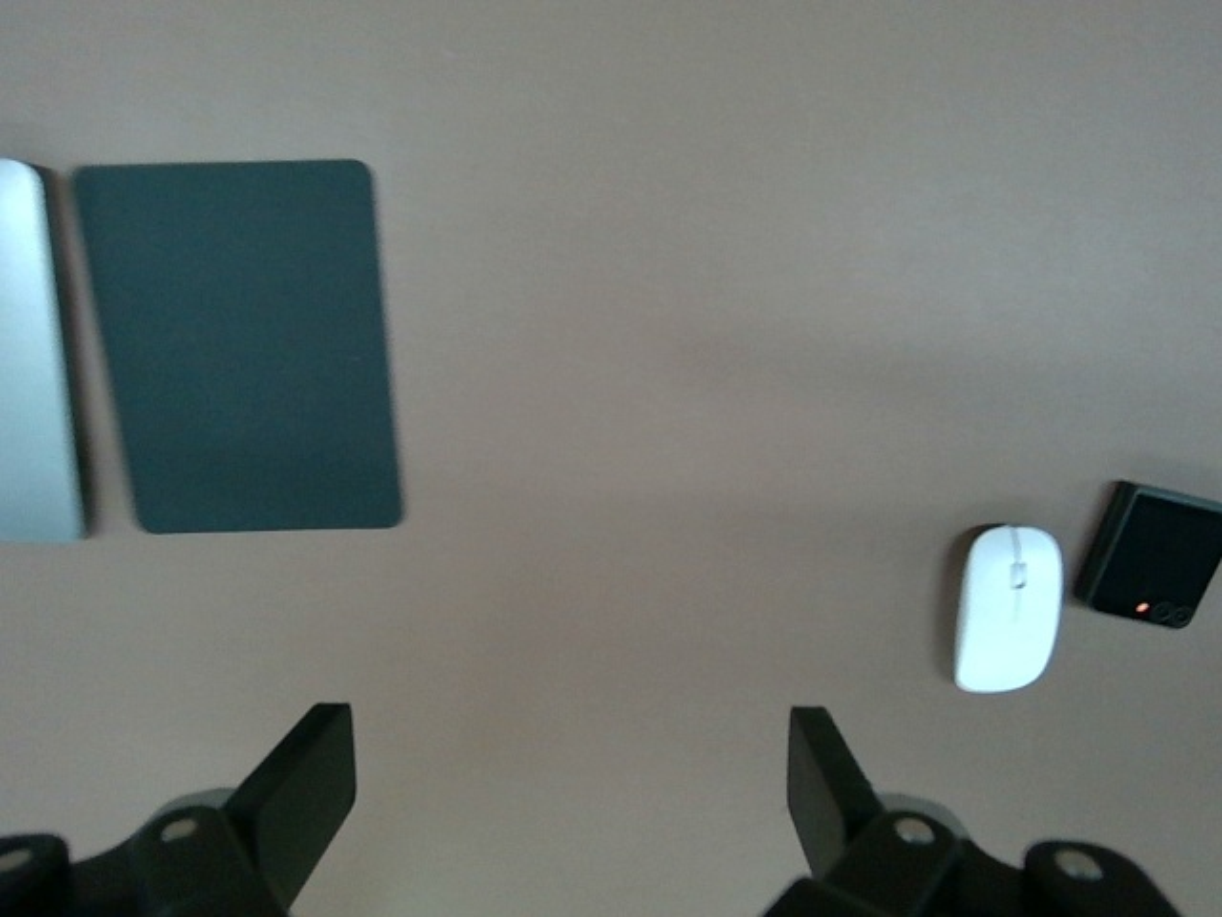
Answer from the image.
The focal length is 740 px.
> Numbering the items starting from the image's right edge, which gets number 1, the phone or the laptop?
a: the phone
b: the laptop
a
> Would a rightward swipe starting at the laptop, as seen by the camera, head toward the phone?
a: no
b: yes
b
> Using screen coordinates where y increases downward, is the dy needed to move a cursor from the phone to the laptop negative or positive?
a: positive
b: negative
b
